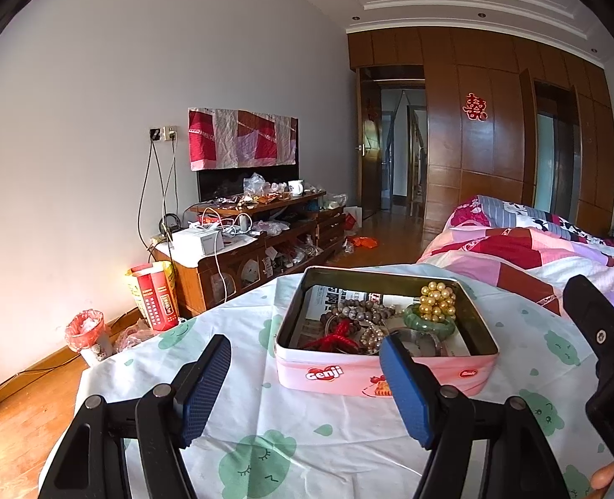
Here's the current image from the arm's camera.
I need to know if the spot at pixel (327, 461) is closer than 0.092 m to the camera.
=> no
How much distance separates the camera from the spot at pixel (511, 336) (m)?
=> 0.231 m
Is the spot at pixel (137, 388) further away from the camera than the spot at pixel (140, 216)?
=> no
